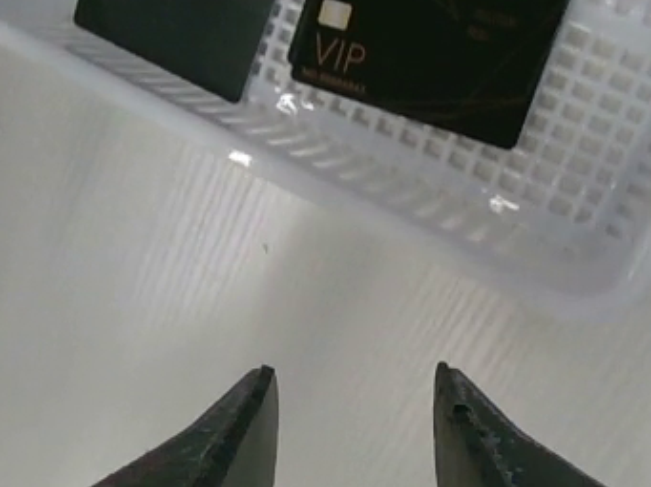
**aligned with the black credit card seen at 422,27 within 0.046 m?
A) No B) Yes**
B) Yes

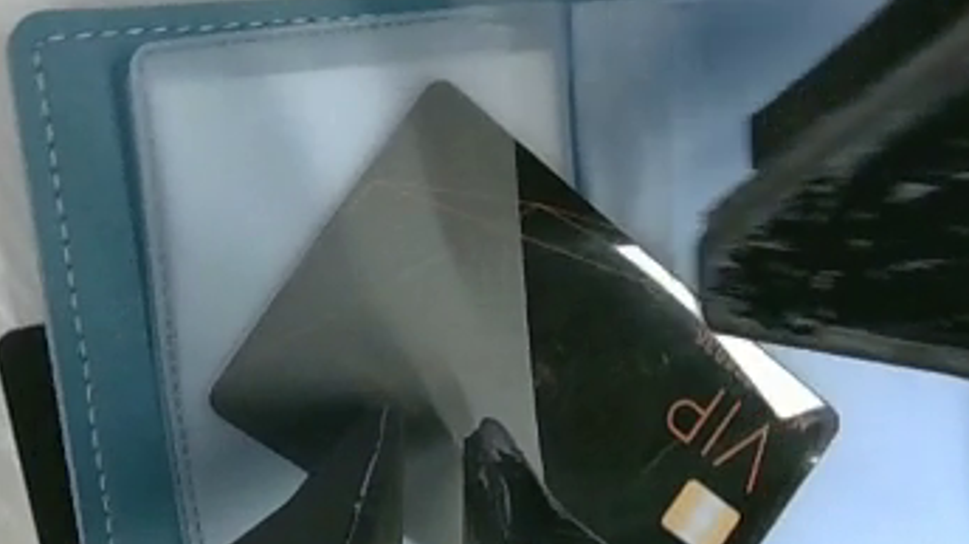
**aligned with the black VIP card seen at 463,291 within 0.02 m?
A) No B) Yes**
B) Yes

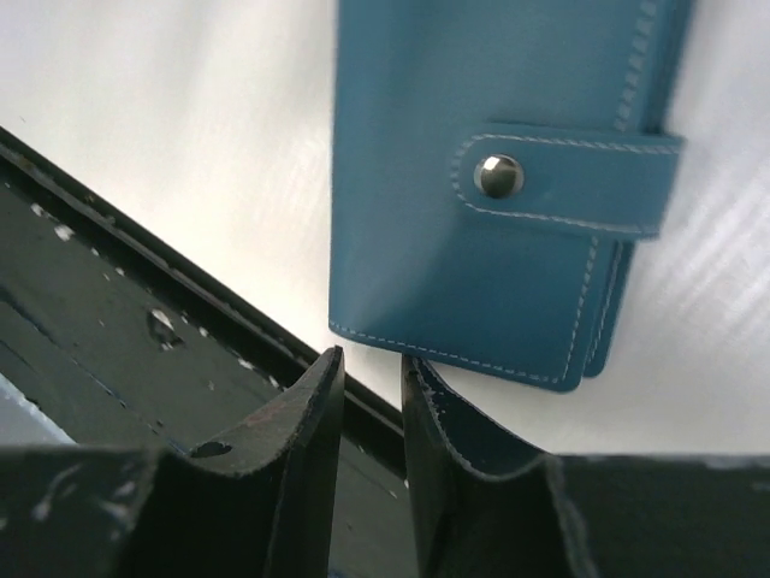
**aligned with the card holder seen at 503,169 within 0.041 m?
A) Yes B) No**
B) No

